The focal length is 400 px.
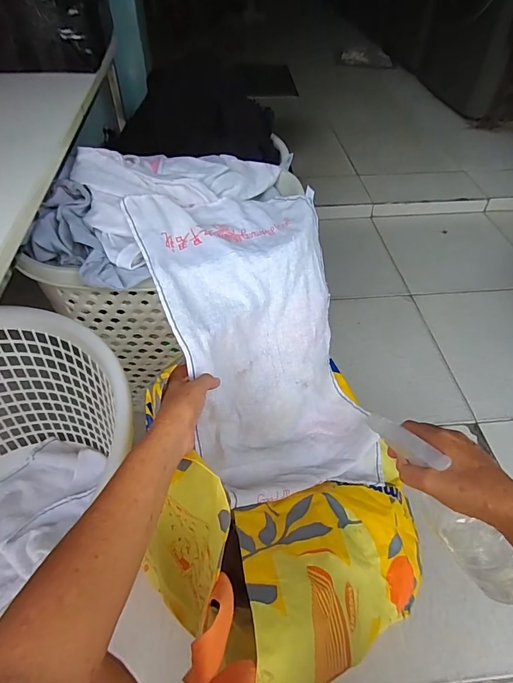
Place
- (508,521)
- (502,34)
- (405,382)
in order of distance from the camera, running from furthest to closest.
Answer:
(502,34), (405,382), (508,521)

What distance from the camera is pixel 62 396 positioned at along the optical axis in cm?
68.3

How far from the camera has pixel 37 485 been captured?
2.366 ft

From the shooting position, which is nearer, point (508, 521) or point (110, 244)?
point (508, 521)

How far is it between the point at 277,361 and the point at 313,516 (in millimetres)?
213

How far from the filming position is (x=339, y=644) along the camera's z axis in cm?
39.2

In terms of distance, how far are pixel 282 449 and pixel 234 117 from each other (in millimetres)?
628

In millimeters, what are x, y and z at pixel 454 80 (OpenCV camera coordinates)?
(866, -1143, 1765)

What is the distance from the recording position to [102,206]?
556mm

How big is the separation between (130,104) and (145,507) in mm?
1039

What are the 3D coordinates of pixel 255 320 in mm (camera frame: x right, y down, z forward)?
(-2, -30, 559)

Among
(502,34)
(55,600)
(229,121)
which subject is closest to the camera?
(55,600)

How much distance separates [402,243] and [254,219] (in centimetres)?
86.0

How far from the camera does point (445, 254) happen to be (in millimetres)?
1284

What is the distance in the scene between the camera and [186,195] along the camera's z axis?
0.62 m

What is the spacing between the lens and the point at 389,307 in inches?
41.47

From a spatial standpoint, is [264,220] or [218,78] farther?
[218,78]

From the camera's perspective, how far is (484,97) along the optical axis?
1634mm

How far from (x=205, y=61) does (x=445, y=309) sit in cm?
77.9

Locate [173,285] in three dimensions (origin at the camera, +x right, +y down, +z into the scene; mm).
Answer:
(-103, -70, 499)

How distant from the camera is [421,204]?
51.40 inches

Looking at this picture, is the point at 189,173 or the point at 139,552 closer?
the point at 139,552

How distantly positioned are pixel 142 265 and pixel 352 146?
1320mm
